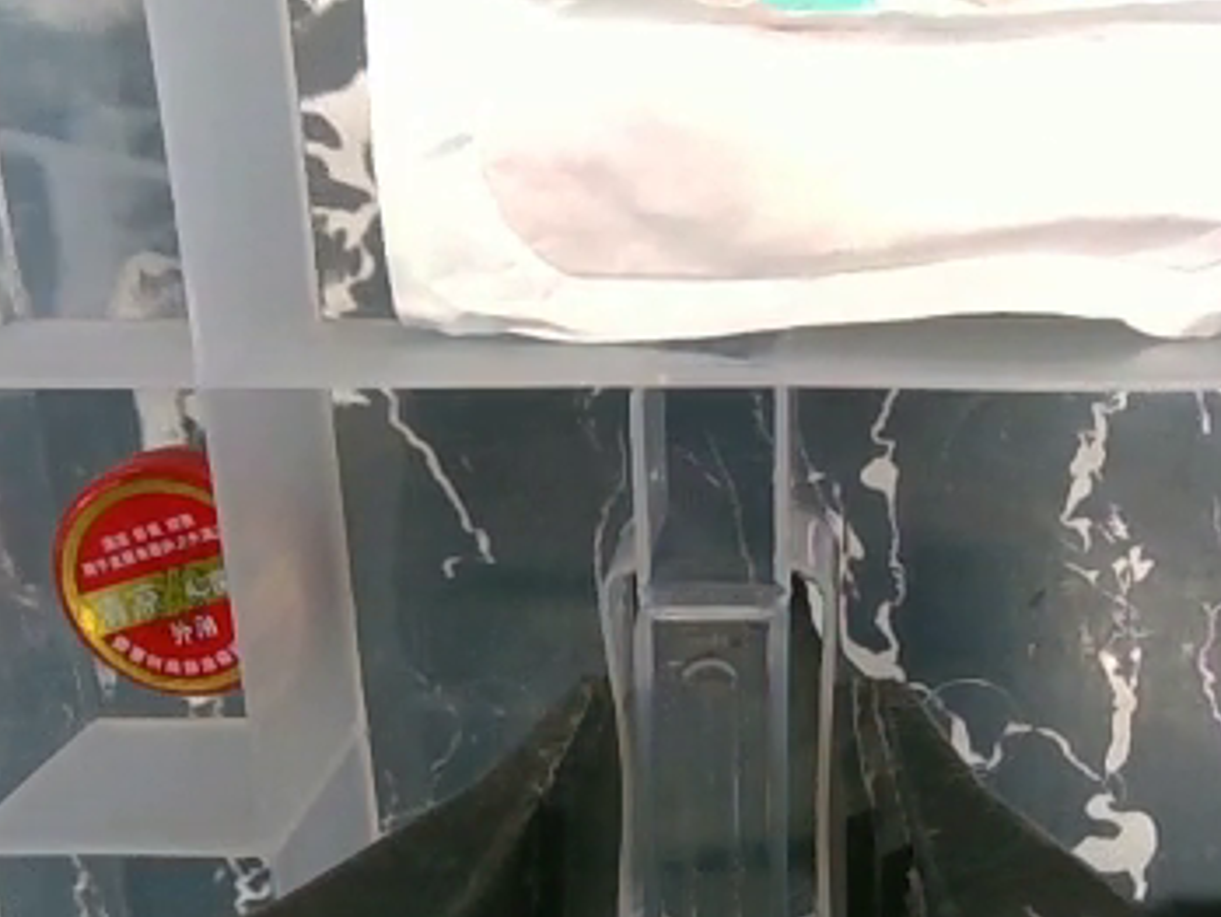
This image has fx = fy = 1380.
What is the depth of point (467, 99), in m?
0.118
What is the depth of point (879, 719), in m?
0.125
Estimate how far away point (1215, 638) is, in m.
0.276
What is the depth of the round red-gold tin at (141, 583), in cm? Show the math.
Actual span ~ 2.4 cm
Opposite edges: (124, 463), (157, 691)
Apparent span = sqrt((157 - 124)**2 + (691 - 463)**2) = 230 px
Distance = focal length * actual span / apparent span = 1380 * 2.4 / 230 = 14.4 cm
